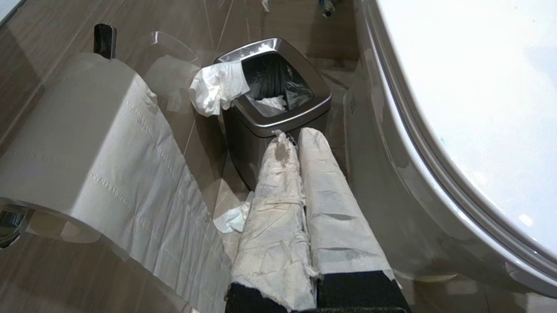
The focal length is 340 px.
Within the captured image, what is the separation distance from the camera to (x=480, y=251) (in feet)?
1.254

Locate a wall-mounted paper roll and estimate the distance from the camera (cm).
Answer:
(70, 146), 18.3 cm

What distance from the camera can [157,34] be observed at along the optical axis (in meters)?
0.462

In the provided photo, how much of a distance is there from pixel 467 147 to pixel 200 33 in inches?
19.81

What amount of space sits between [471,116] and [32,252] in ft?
1.542

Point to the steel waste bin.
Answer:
[270,105]

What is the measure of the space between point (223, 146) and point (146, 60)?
48.9cm

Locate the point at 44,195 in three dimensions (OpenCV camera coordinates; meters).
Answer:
(-0.116, 0.019, 0.164)

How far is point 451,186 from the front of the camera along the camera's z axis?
39.1cm

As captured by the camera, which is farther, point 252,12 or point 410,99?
point 252,12

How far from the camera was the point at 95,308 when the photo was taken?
0.365 metres

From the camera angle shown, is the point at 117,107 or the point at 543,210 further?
the point at 543,210

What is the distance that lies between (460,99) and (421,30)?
134 millimetres

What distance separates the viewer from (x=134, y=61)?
0.405 m

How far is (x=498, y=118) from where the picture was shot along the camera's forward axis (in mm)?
417

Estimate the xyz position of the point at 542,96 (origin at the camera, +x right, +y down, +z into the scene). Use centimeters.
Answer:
(32.2, -7.3, 43.6)

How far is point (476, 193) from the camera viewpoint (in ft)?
1.204

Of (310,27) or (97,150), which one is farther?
(310,27)

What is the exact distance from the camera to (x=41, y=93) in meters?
0.267
